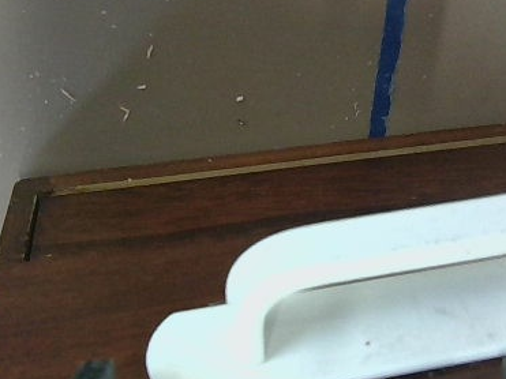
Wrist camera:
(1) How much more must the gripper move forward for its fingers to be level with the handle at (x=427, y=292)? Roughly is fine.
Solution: 4 cm
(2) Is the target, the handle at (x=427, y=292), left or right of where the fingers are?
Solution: right
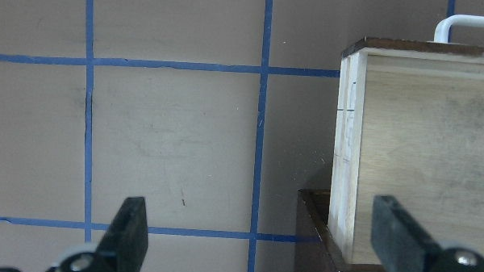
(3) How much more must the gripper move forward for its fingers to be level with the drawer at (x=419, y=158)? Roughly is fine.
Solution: 24 cm
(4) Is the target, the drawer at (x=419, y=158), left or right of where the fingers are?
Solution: right
